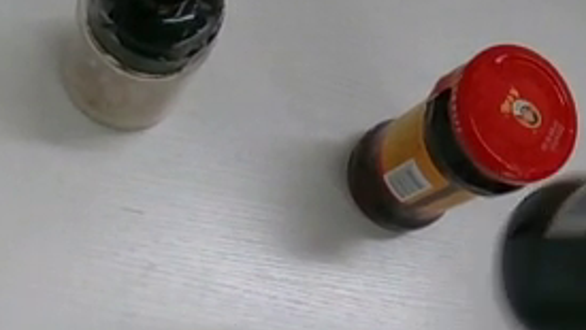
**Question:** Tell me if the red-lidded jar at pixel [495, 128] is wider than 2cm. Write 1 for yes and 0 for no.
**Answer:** 1

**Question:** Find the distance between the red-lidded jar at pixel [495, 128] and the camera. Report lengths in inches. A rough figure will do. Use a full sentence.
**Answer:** The estimated depth of the red-lidded jar at pixel [495, 128] from the camera is 15in.

